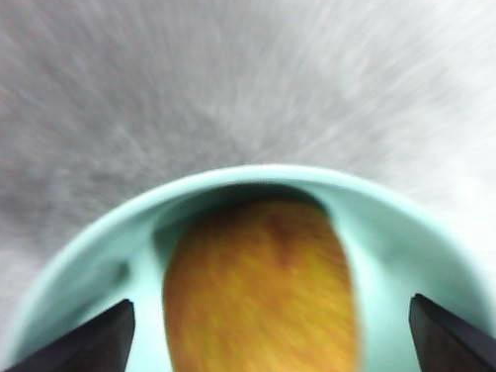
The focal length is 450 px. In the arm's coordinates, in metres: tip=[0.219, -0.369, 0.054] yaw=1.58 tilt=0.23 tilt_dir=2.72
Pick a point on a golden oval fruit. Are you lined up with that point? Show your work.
Golden oval fruit: at (262, 310)
Where the gripper would land: (277, 309)
Gap right in the image ≈ -0.005 m
Gap up in the image ≈ 0.003 m
Image right, in the arm's axes = (cos(yaw), sin(yaw)) = (cos(1.58), sin(1.58)) = (-0.009, 1.000)
Image up, in the arm's axes = (-sin(yaw), cos(yaw)) = (-1.000, -0.009)
Move = gap right × image right + gap up × image up = -0.005 × (-0.009, 1.000) + 0.003 × (-1.000, -0.009) = (-0.003, -0.005) m
New position = tip + move = (0.219, -0.369) + (-0.003, -0.005) = (0.216, -0.374) m
Length of the move = √((-0.003)² + (-0.005)²) = 0.006 m
Lined up (within 0.02 m)? 0.006 < 0.02, so yes
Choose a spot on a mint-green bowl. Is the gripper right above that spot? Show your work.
Mint-green bowl: at (415, 250)
Where the gripper would land: (277, 309)
Gap right in the image ≈ 0.051 m
Gap up in the image ≈ 0.008 m
Image right, in the arm's axes = (cos(yaw), sin(yaw)) = (cos(1.58), sin(1.58)) = (-0.009, 1.000)
Image up, in the arm's axes = (-sin(yaw), cos(yaw)) = (-1.000, -0.009)
Move = gap right × image right + gap up × image up = 0.051 × (-0.009, 1.000) + 0.008 × (-1.000, -0.009) = (-0.008, 0.051) m
New position = tip + move = (0.219, -0.369) + (-0.008, 0.051) = (0.211, -0.318) m
Length of the move = √((-0.008)² + 0.051²) = 0.052 m
Lined up (within 0.02 m)? 0.052 ≥ 0.02, so no
